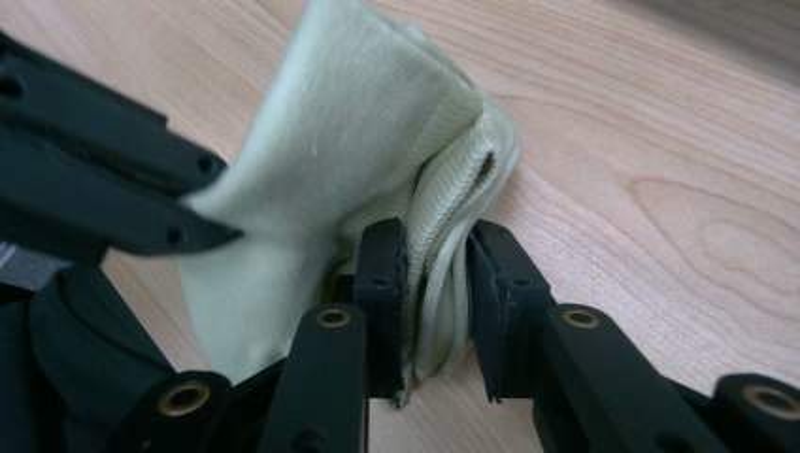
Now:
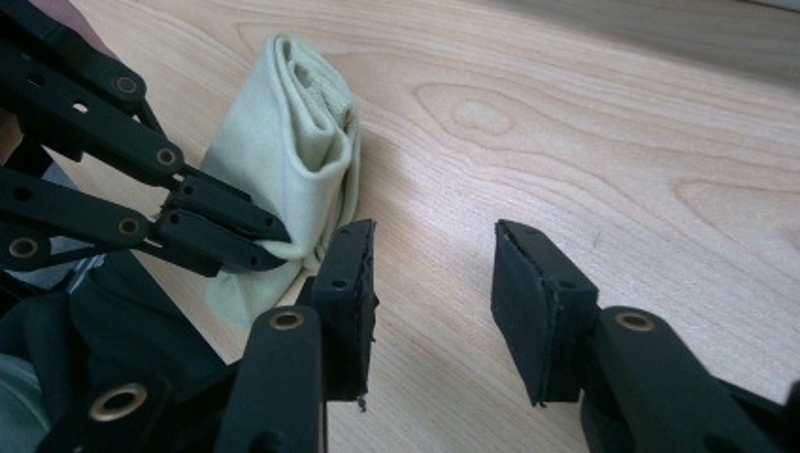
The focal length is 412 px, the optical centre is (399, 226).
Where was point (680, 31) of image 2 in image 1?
out of view
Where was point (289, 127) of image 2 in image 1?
moved
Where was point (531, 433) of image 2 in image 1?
out of view
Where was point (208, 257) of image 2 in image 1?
moved
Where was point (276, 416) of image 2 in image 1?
on the gripper
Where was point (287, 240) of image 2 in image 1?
moved
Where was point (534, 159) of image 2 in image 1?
out of view
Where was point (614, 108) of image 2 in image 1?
out of view
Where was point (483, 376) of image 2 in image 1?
out of view
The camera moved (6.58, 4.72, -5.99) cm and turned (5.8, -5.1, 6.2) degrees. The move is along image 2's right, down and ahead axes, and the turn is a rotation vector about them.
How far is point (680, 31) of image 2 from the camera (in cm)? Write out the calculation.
Match in image 1: out of view, so can't triangulate
Depth ≈ 13.3 cm
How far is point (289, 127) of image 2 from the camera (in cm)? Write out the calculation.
Match in image 1: it moved, so can't triangulate
Depth ≈ 13.1 cm
